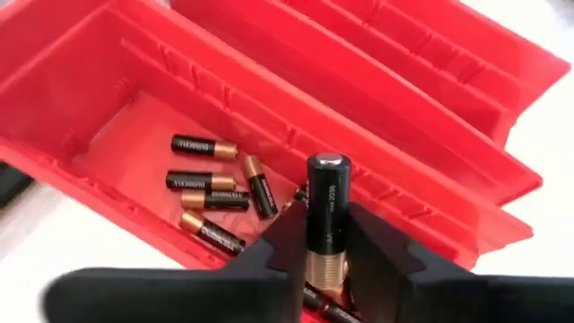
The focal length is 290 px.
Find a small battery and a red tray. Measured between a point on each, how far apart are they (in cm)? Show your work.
Small battery: pixel (186, 144), depth ≈ 22.3 cm
Red tray: pixel (120, 76), depth ≈ 21.5 cm
Gap across the image ≈ 6.8 cm
Depth gap = 22.3 − 21.5 = 0.8 cm
Distance = √(gap across the image² + depth gap²) = √(6.8² + 0.8²) = 6.8 cm
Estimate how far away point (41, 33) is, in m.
0.155
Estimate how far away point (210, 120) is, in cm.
22.5
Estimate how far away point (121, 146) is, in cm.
22.2
